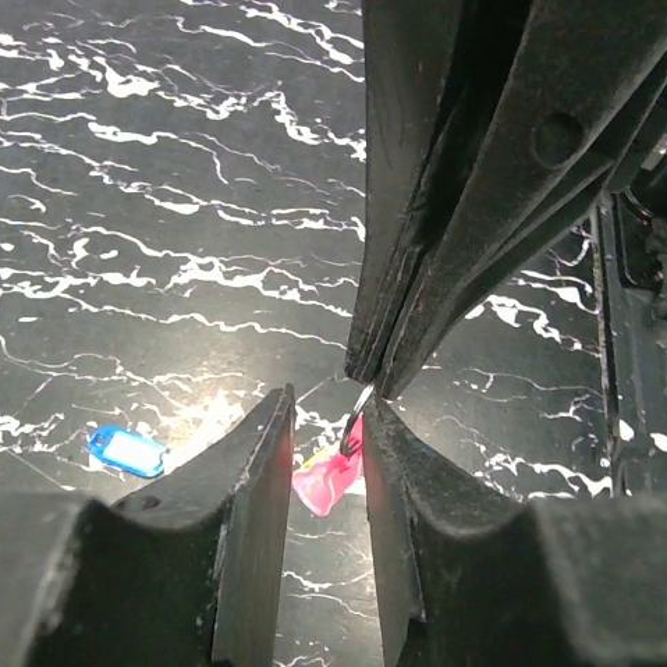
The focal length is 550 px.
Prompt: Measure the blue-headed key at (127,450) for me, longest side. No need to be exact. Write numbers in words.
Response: Five centimetres.

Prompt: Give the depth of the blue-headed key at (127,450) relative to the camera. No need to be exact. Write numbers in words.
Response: Thirty-three centimetres.

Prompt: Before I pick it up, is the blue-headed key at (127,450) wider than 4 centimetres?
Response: No.

